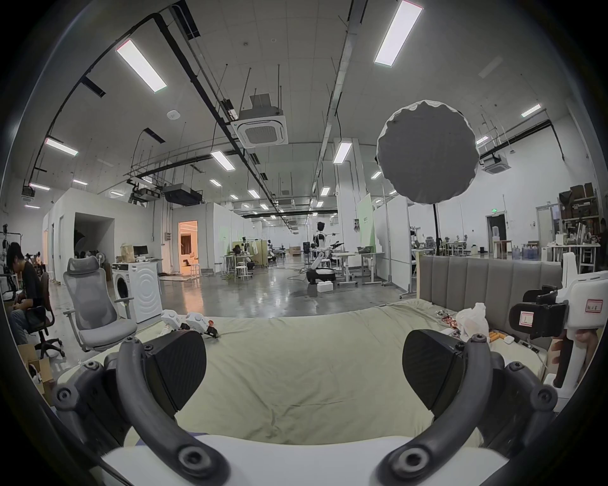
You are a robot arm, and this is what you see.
**What is the depth value of the surface at (261,390)?**
47 centimeters

**Could you tell me how far apart the surface at (226,299) and the surface at (348,206) really are?**
496 centimeters

**Give the depth of the surface at (343,294) relative to the camera.**
336 centimeters

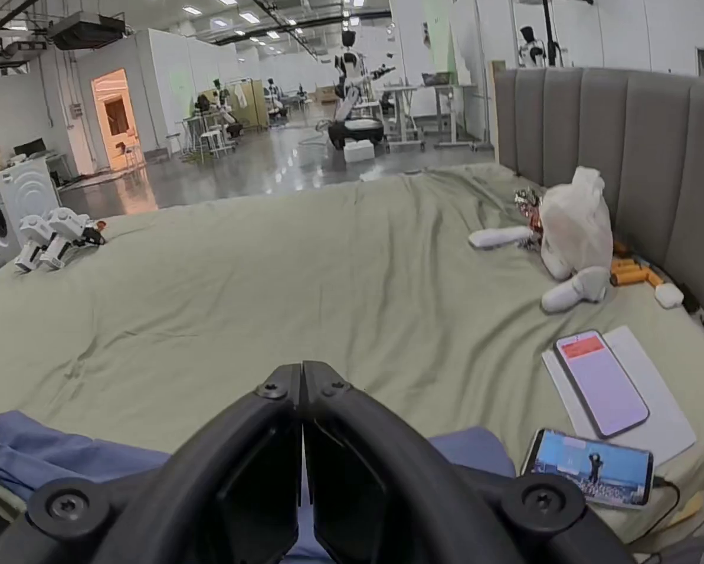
**What is the depth value of the surface at (97,82)?**
501 centimeters

**Could you tell me how far apart the surface at (22,124) and the surface at (222,480) really are?**
849 centimeters

**Give the depth of the surface at (88,437) relative to the camera.**
33 centimeters

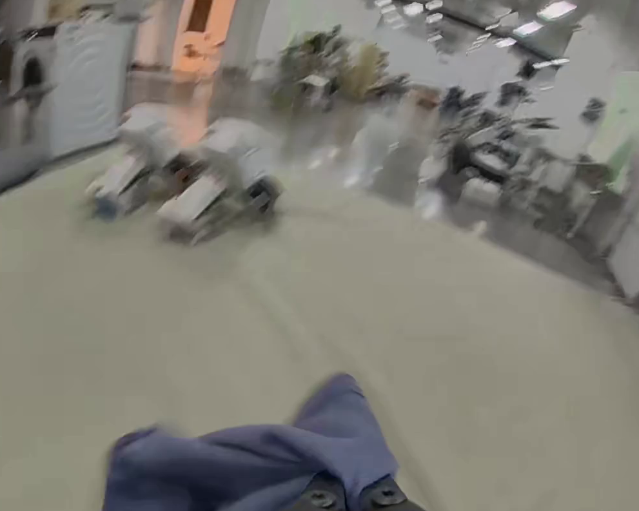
**What is the depth value of the surface at (569,86)?**
433 centimeters

**Could you tell me how far apart the surface at (632,235) and the surface at (130,404) really are?**
374 centimeters

**Give the depth of the surface at (211,34) relative to the camera.**
596 centimeters

